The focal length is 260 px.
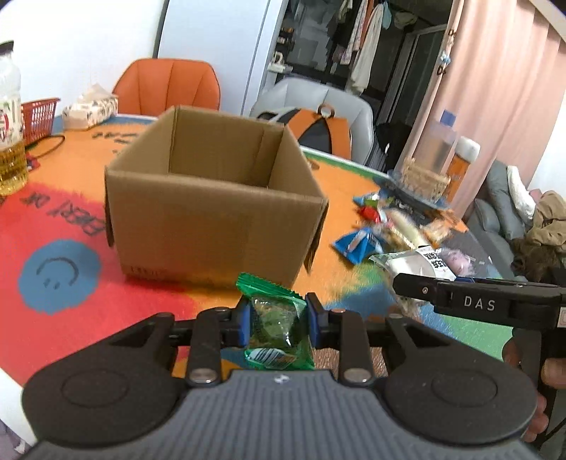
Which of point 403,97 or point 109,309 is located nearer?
point 109,309

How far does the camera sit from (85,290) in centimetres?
17.4

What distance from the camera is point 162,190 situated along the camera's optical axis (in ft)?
0.492

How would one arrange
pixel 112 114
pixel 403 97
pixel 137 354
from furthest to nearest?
pixel 403 97 > pixel 112 114 > pixel 137 354

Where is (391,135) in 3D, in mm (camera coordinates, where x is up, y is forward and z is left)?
(736, 1719, -816)

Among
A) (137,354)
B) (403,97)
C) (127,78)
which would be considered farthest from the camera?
(403,97)

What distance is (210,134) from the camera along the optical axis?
1.050 feet

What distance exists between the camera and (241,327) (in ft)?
0.326

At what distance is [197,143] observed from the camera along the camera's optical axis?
12.76 inches

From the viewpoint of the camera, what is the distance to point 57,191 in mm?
260

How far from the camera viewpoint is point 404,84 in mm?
2468

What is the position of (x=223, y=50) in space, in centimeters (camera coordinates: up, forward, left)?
(83.1, 94.8, 25.5)

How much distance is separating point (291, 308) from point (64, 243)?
0.785ft

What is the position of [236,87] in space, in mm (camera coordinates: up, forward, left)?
(677, 1054, 201)

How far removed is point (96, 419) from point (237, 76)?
1256 mm

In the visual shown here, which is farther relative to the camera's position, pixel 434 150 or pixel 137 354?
pixel 434 150

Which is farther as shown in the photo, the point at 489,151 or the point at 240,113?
the point at 489,151

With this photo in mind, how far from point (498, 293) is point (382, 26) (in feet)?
9.781

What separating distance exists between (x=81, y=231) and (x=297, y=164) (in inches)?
9.39

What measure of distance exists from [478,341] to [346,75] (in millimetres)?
3328

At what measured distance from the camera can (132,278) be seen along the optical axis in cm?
20.1

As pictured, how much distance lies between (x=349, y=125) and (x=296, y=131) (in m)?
0.219

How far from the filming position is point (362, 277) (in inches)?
11.06
